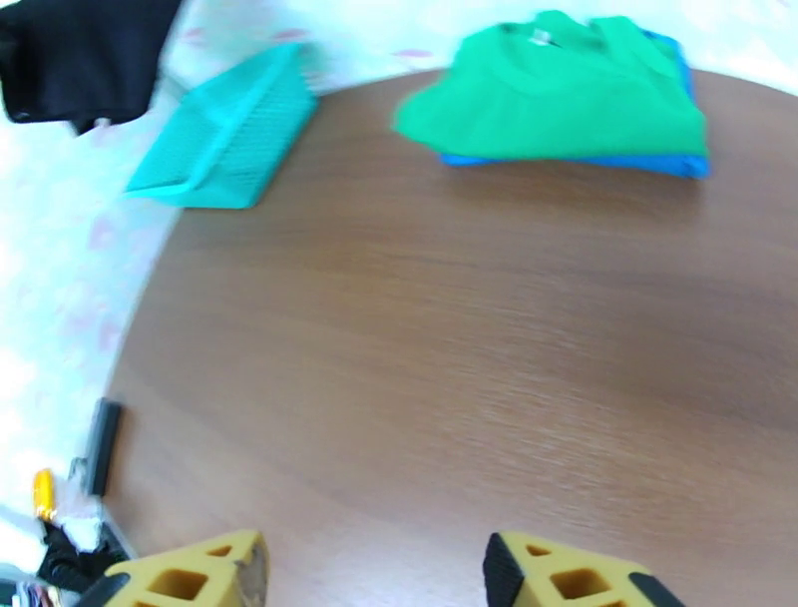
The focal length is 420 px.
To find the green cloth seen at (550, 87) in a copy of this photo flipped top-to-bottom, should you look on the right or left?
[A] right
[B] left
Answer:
A
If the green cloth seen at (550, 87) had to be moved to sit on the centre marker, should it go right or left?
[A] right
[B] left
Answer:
B
